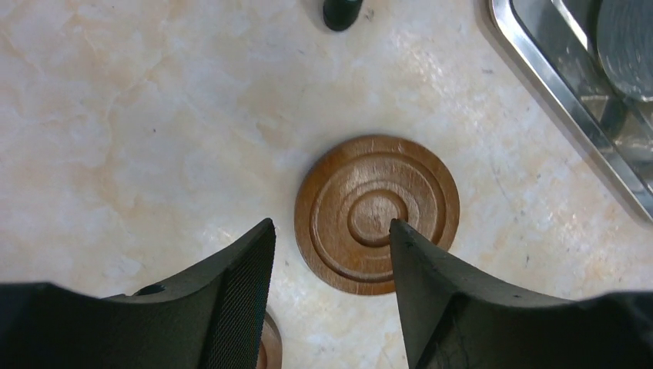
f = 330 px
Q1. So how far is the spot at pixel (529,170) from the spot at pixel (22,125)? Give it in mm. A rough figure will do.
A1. 316 millimeters

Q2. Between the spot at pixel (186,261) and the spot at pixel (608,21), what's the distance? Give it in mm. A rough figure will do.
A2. 308 millimeters

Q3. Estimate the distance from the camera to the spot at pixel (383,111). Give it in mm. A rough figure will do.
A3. 208 millimeters

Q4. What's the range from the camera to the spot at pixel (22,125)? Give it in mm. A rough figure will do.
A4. 184 millimeters

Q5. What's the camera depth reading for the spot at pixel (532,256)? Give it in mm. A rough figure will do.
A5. 251 millimeters

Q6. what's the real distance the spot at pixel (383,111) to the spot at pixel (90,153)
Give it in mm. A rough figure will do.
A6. 176 millimeters

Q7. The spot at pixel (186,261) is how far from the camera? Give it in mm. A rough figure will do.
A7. 216 millimeters

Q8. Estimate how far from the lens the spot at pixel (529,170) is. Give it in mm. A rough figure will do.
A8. 232 millimeters

